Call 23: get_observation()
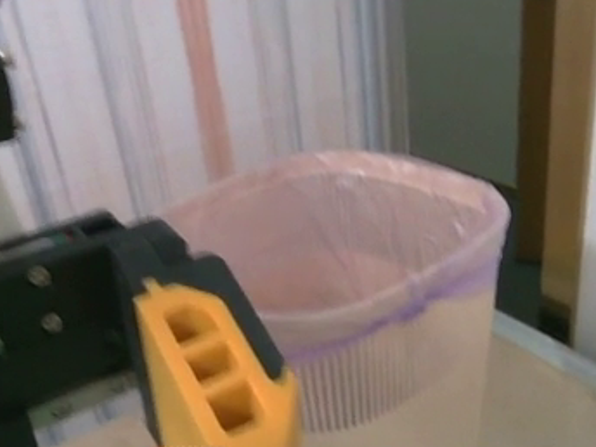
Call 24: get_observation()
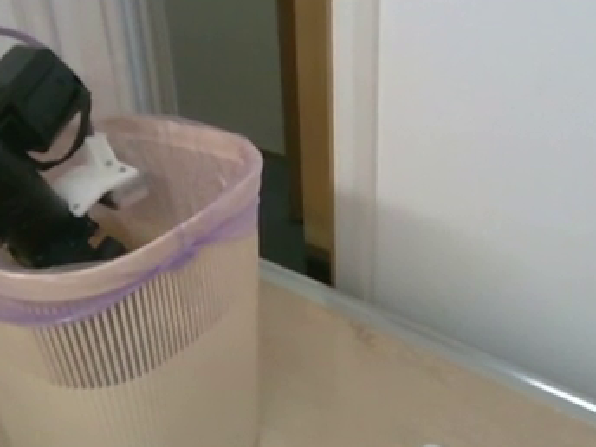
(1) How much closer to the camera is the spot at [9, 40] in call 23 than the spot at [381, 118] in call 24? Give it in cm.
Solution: 16.8 centimeters
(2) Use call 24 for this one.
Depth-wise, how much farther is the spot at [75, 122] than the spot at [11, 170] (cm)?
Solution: 9.7 centimeters
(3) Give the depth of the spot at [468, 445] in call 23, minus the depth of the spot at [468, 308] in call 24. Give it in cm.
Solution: -27.1 centimeters
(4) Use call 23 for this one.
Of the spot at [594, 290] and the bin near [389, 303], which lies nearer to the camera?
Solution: the bin near [389, 303]
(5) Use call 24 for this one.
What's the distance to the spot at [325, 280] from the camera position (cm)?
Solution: 100.7 centimeters
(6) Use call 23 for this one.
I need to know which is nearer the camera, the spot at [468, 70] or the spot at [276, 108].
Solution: the spot at [276, 108]
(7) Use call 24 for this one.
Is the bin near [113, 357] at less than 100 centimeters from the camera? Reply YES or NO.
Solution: YES
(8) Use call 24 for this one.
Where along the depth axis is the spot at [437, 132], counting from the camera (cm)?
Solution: 79.3 centimeters
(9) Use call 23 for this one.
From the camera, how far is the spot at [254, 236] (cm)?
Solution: 66.3 centimeters
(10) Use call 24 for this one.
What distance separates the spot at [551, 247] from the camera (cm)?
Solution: 75.6 centimeters
